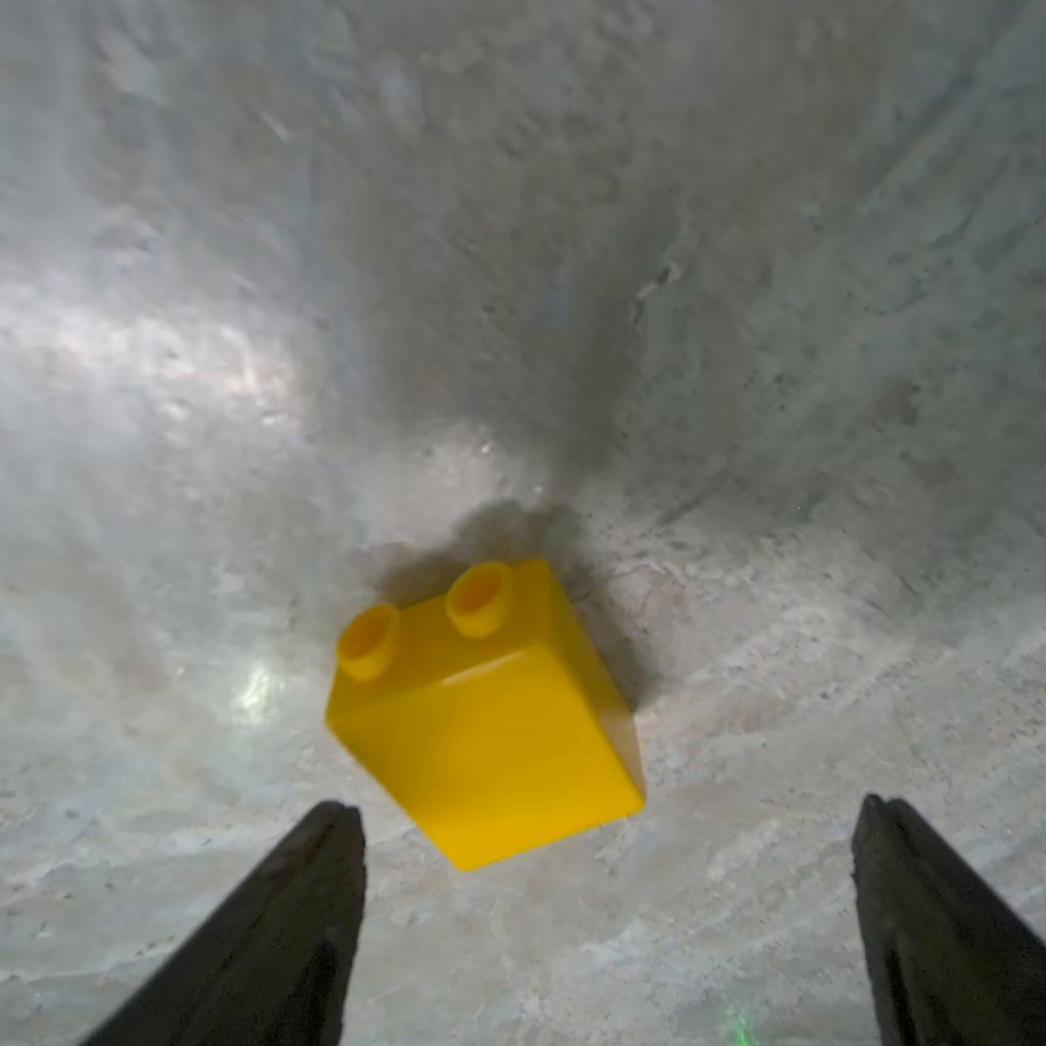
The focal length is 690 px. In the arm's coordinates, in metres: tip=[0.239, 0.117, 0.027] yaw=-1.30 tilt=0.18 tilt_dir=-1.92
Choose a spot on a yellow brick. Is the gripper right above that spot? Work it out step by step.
Yellow brick: at (481, 715)
Where the gripper would land: (597, 800)
Gap right in the image ~ -0.015 m
Gap up in the image ~ 0.020 m
Image right, in the arm's axes = (cos(yaw), sin(yaw)) = (cos(-1.30), sin(-1.30)) = (0.267, -0.964)
Image up, in the arm's axes = (-sin(yaw), cos(yaw)) = (0.964, 0.267)
Move = gap right * image right + gap up * image up = -0.015 * (0.267, -0.964) + 0.020 * (0.964, 0.267) = (0.015, 0.020) m
Goal = tip + move = (0.239, 0.117) + (0.015, 0.020) = (0.254, 0.137) m
Length of the move = sqrt(0.015**2 + 0.020**2) = 0.025 m
Lined up (within 0.02 m)? 0.025 >= 0.02, so no
